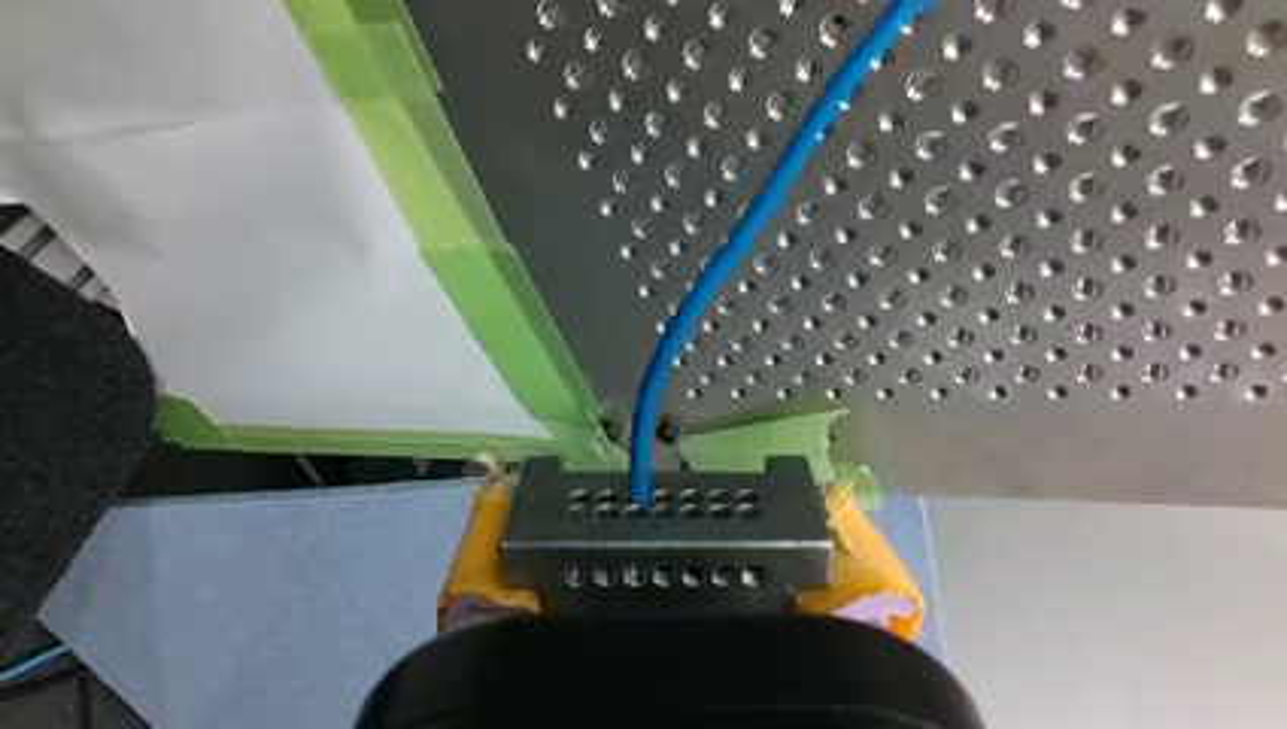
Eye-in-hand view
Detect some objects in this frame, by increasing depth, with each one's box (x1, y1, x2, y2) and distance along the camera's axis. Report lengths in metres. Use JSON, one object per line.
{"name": "green tape", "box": [158, 0, 628, 468], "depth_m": 0.299}
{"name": "white paper sheet", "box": [0, 0, 546, 437], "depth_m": 0.374}
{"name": "green tape", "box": [677, 407, 883, 507], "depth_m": 0.404}
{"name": "dark gray fabric", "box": [0, 249, 155, 662], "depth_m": 0.506}
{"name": "light blue board", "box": [39, 483, 932, 729], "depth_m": 0.597}

